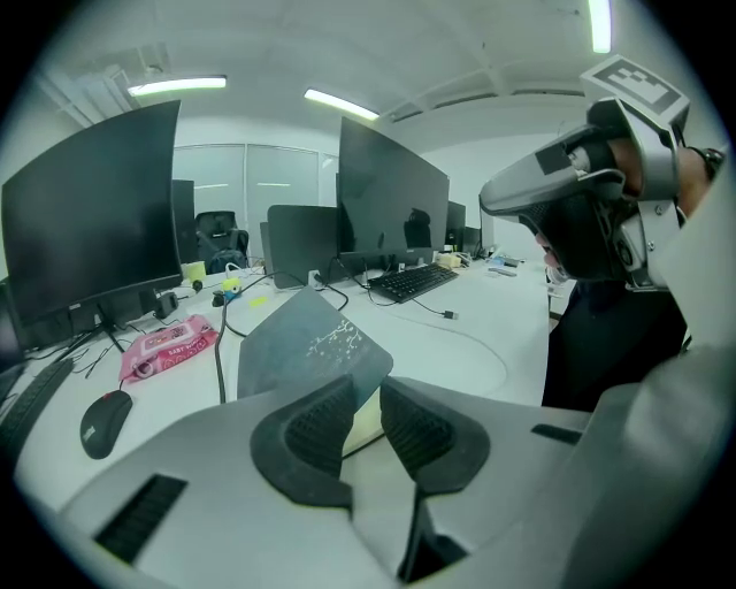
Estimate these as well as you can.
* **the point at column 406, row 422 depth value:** 8 centimetres
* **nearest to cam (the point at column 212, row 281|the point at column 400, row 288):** The point at column 400, row 288
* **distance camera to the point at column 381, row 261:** 68 centimetres
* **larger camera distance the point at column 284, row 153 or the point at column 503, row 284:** The point at column 284, row 153
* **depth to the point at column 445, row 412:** 6 centimetres
